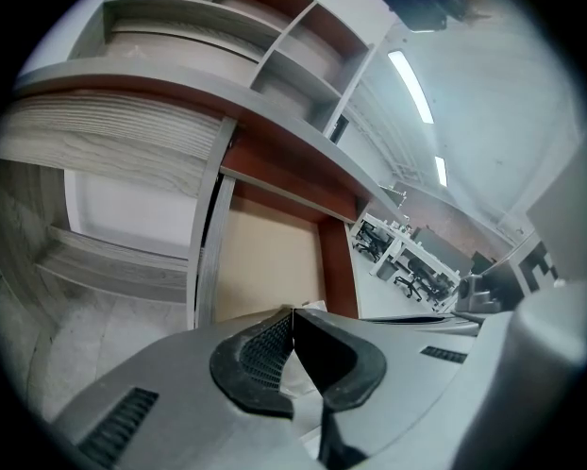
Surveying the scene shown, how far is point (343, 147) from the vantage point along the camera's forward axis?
11.119 feet

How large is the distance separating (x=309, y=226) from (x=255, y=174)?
0.15 metres

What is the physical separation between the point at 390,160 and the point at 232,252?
213.89 inches

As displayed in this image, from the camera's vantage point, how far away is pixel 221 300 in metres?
0.13

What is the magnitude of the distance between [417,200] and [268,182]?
583.5 centimetres

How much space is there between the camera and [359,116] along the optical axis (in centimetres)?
270.5

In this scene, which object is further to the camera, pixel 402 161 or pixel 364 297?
pixel 402 161

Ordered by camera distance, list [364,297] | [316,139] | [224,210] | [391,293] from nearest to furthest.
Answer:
[316,139] < [224,210] < [364,297] < [391,293]

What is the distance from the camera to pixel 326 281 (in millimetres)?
233

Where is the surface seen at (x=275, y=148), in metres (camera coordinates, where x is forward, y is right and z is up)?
(0.133, -0.019, 0.089)

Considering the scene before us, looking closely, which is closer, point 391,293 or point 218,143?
point 218,143

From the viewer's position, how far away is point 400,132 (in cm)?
239.5

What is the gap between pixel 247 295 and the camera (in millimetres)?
152

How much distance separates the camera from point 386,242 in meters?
2.75

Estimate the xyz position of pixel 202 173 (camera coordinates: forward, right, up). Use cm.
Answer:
(10.8, -8.0, 5.5)

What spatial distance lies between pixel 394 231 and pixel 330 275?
2.22 metres

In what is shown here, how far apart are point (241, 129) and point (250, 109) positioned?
0.173 ft

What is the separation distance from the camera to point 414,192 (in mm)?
4034

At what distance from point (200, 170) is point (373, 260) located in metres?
3.38

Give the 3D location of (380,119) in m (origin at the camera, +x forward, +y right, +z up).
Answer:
(2.379, 1.939, 2.588)

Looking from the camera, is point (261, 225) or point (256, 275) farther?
point (261, 225)

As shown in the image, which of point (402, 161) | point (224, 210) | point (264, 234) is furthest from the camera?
point (402, 161)

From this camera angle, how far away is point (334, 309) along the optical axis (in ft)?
0.68
